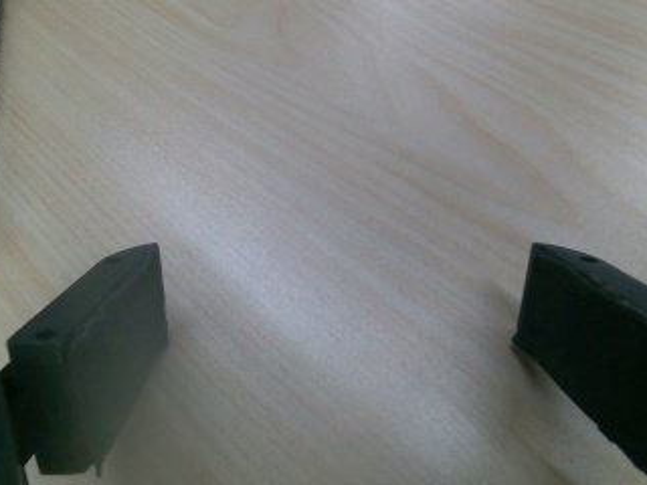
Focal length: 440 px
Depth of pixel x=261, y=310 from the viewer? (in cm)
10.4 cm
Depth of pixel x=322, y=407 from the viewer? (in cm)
9.5 cm
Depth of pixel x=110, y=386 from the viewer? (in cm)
6.6 cm
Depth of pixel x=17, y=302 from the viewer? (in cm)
10.3 cm
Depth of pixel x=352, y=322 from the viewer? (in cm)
10.4 cm
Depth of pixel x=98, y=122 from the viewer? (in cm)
13.0 cm
